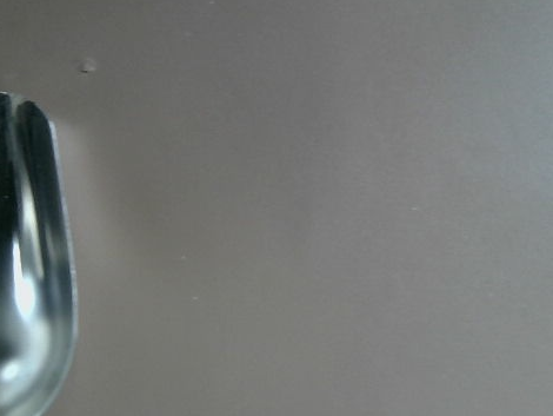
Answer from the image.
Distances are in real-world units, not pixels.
Next, the distance between the spot at pixel x=312, y=238 and the spot at pixel x=54, y=55. Round it. It's about 14 cm.
How far would I have to move to get from the spot at pixel x=71, y=398 to the spot at pixel x=140, y=389 in a straight line? Round it. My estimate is 3 cm.
What is the distance between the camera and the spot at pixel x=146, y=308? Round it. Approximately 25 cm.
Find the distance between the spot at pixel x=146, y=308 and the spot at pixel x=315, y=68. Round it. It comes to 13 cm.
Need depth of the spot at pixel x=140, y=389 from the camera. Round it. It's about 25 cm away.
I'm checking: the spot at pixel x=455, y=94 further than 40 cm from the camera? Answer yes or no. No
From this vantage point, how far off is the spot at pixel x=312, y=238? Round it. Roughly 26 cm from the viewpoint.
